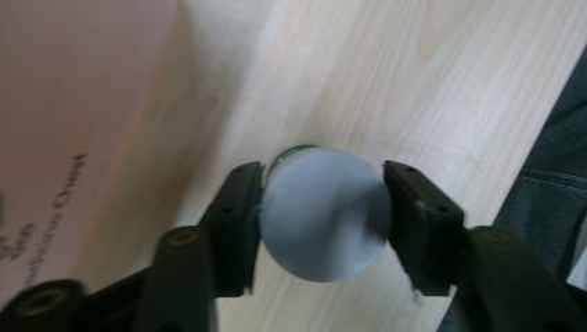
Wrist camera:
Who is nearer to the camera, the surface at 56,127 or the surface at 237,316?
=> the surface at 56,127
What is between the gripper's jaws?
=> A round object with a pale grey top.
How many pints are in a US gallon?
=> There are 8 pints in a US gallon.
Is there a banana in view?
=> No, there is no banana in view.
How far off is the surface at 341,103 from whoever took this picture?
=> 14.1 cm
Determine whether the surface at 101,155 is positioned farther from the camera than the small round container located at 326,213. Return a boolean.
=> true
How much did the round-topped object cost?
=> Can't tell from the photo.
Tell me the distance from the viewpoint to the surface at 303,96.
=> 13.9 cm
